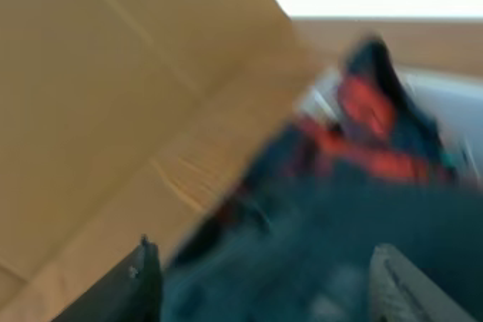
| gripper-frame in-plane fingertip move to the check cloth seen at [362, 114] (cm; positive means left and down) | (-5.4, 4.0) |
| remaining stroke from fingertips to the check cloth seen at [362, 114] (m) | 0.168 |
